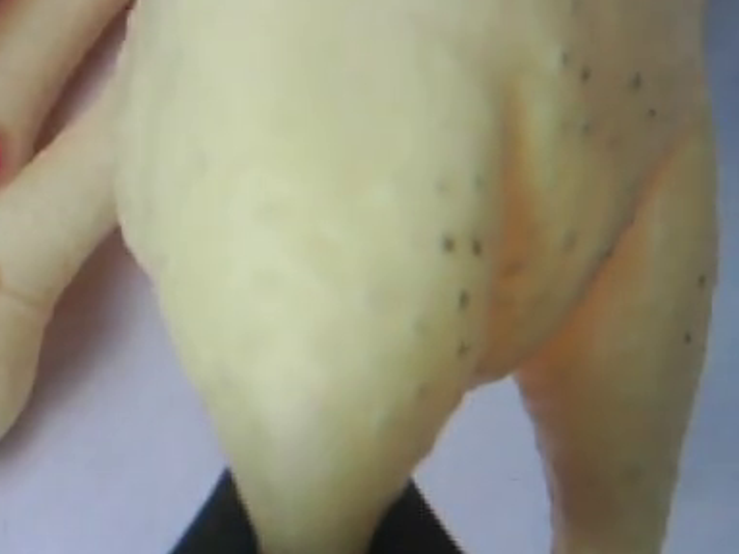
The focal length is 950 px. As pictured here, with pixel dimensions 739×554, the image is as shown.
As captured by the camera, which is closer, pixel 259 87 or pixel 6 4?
pixel 259 87

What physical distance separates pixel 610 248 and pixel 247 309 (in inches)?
1.90

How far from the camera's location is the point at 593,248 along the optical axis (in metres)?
0.112

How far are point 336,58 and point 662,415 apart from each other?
0.249 feet

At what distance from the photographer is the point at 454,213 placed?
92mm

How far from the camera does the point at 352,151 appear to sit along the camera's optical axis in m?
0.091

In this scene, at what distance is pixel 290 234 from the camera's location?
91mm

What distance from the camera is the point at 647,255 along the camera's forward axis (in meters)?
0.128

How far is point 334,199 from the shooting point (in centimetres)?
9.0

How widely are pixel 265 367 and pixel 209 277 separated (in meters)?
0.011

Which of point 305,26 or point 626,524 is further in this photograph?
point 626,524

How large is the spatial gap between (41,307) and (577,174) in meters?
0.162

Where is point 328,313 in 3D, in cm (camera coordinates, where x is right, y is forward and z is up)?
(-0.4, 8.9, -0.3)

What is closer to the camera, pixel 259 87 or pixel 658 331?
pixel 259 87

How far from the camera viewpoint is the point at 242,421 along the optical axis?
9.2cm

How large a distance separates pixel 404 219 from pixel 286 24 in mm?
22

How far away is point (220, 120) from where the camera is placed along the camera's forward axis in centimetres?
9.5

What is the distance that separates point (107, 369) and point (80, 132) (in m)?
0.068

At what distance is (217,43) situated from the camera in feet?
0.314

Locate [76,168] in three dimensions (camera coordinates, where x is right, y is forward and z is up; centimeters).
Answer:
(-7.0, 22.3, 2.6)

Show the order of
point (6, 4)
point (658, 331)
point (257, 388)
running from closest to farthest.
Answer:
point (257, 388), point (658, 331), point (6, 4)

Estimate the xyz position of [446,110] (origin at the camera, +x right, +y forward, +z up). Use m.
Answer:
(0.007, 0.092, 0.016)

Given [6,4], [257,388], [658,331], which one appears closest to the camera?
[257,388]
